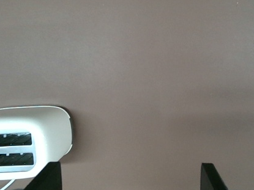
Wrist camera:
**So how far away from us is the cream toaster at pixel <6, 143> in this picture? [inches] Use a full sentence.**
The cream toaster at pixel <6, 143> lies at roughly 19.4 in from the camera.

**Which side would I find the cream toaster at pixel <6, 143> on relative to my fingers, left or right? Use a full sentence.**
To bring the tool in line with the cream toaster at pixel <6, 143>, nudge it left.

